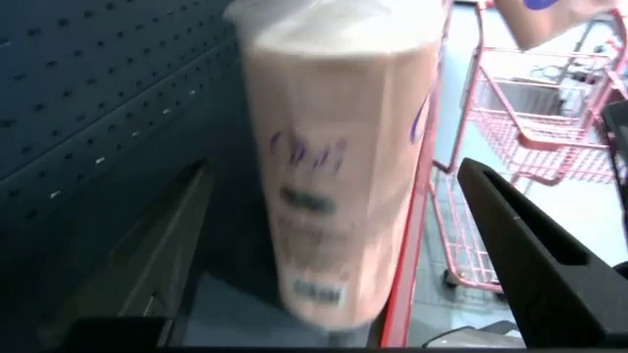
Distance between point (136, 146) and point (34, 307) please
Give it in centimetres. A rough figure will do.

18 centimetres.

So how far away from us is point (136, 146) in this picture? Give it in centimetres. A rough figure will do.

36 centimetres.

Which lies at the greater depth: point (181, 228) or point (91, 307)?

Point (181, 228).

Which one's further back, point (27, 119) or point (199, 215)?

Point (27, 119).

